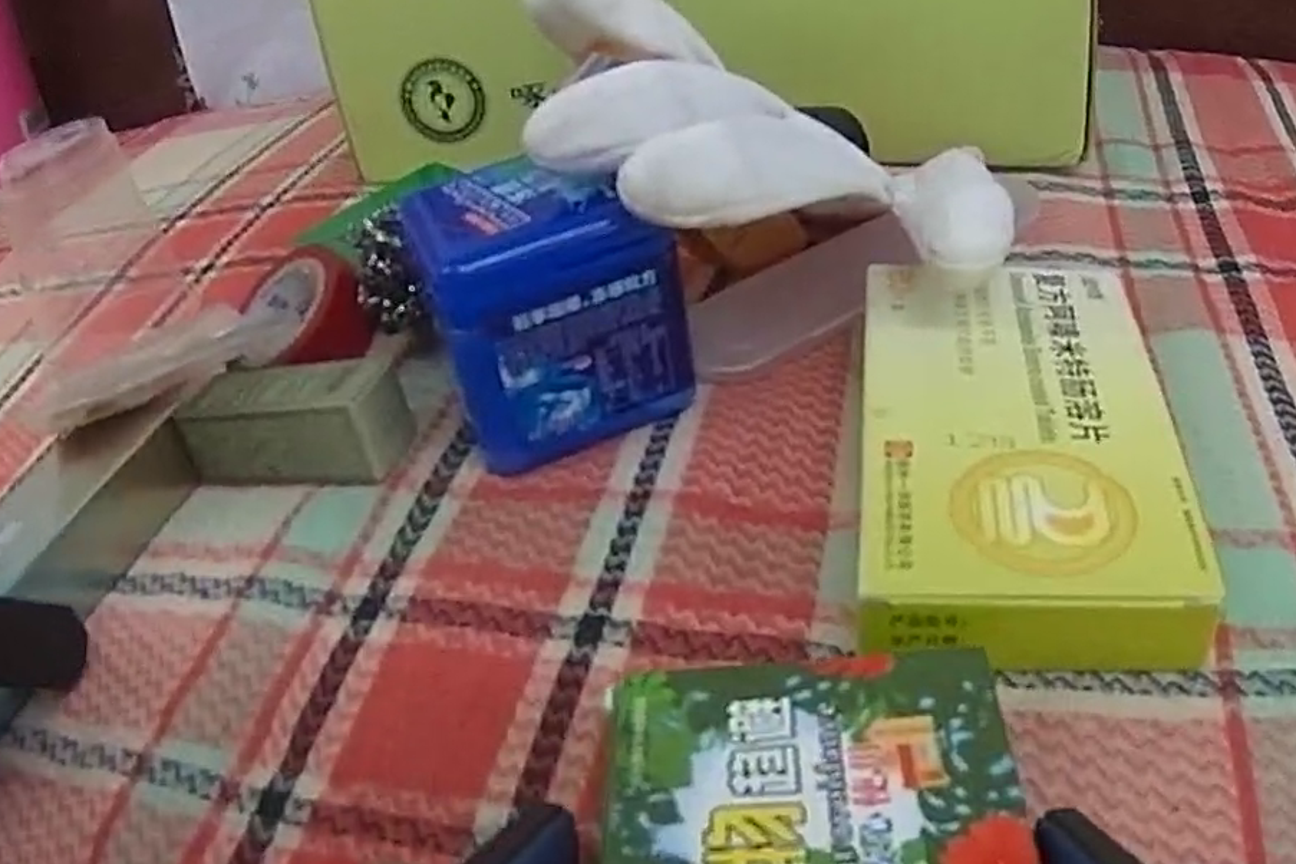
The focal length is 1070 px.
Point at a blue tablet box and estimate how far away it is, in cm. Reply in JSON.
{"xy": [553, 293], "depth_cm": 21.7}
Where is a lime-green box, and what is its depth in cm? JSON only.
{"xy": [927, 2], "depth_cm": 30.7}
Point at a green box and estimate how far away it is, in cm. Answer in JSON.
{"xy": [815, 843], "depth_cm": 14.6}
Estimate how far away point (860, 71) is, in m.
0.329
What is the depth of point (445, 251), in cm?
20.9
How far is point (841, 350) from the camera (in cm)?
27.3
